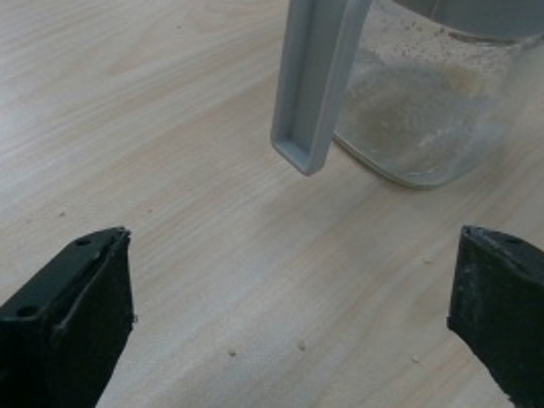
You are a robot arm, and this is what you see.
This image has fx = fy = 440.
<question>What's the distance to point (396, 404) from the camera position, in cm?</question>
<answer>Its depth is about 13.2 centimeters.</answer>
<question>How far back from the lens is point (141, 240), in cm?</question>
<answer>Approximately 17.1 centimeters.</answer>
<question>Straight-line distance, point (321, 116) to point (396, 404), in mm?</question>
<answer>The distance is about 92 millimeters.</answer>
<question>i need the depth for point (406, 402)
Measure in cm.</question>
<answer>Its depth is about 13.2 centimeters.</answer>
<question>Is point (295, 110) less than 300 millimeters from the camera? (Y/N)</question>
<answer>Y</answer>
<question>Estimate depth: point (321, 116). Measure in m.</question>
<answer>I'd estimate 0.144 meters.</answer>
